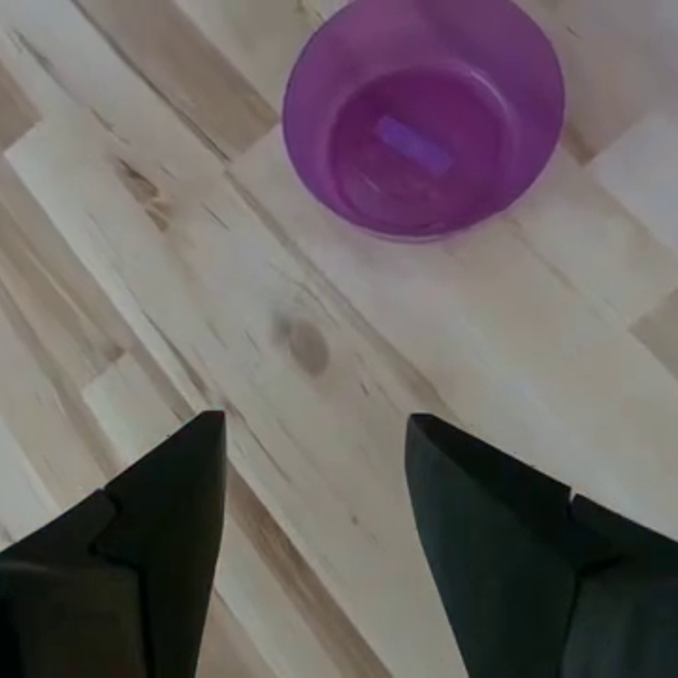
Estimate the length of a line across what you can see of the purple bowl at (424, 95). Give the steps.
Real span: about 12.2 cm
Edge pixels: (285, 120), (562, 120)
Apparent span = 562 - 285 = 277 px
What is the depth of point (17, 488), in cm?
32.4
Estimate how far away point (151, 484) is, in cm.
7.6
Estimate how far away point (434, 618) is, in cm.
27.4
